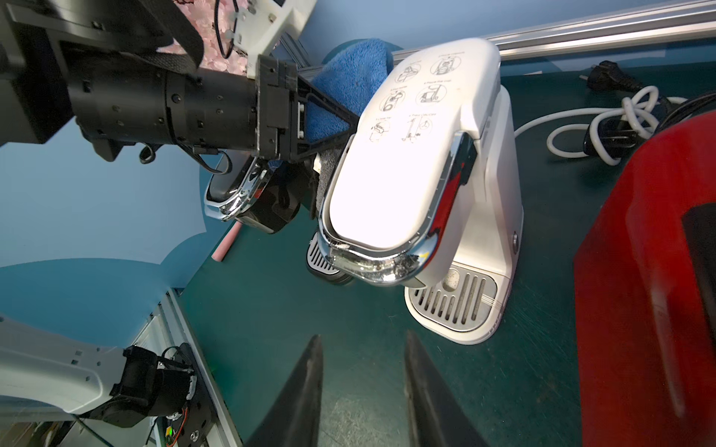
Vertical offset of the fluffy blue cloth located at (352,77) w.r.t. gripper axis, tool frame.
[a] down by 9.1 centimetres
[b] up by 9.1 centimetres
b

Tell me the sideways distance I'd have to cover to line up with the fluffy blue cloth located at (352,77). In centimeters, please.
left by 0.6 centimetres

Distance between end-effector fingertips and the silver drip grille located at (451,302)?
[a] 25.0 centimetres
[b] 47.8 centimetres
a

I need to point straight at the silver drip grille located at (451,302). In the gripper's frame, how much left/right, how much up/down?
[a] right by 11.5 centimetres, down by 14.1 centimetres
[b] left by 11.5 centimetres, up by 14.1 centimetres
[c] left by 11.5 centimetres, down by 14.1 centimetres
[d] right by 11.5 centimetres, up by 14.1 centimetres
a

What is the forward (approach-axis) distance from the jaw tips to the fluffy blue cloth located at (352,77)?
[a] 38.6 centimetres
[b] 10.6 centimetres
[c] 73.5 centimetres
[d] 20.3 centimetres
d

